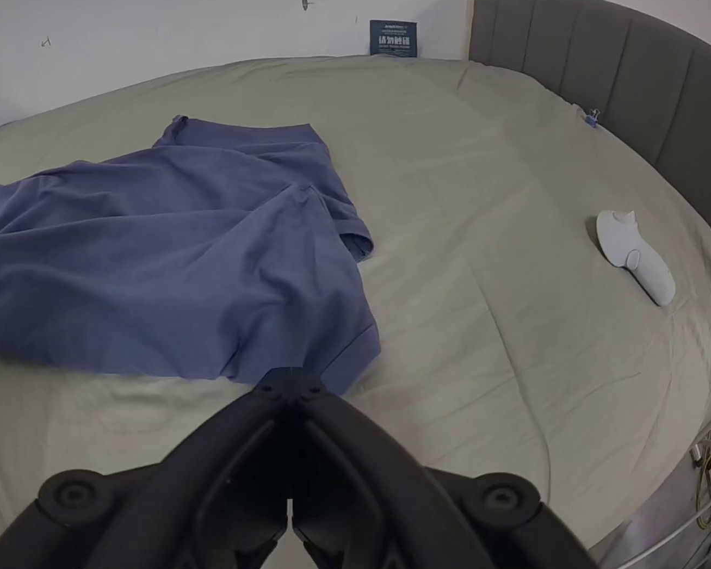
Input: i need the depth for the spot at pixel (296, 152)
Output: roughly 0.316 m
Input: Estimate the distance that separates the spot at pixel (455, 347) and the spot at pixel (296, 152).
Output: roughly 0.256 m
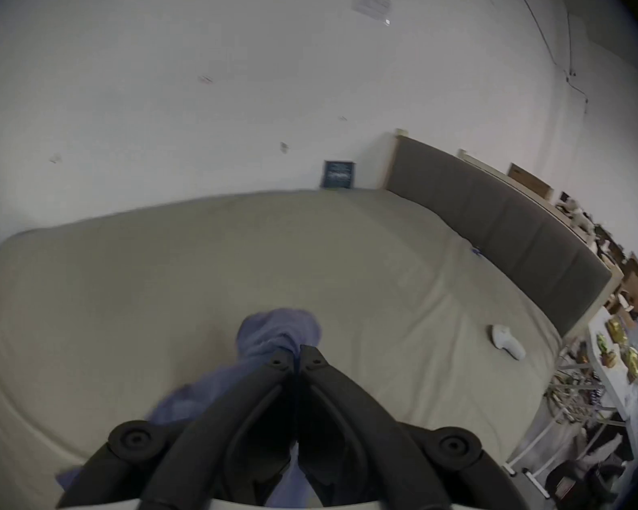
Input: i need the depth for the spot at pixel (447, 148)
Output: roughly 1.358 m
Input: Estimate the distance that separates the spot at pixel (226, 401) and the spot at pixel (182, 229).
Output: roughly 0.662 m
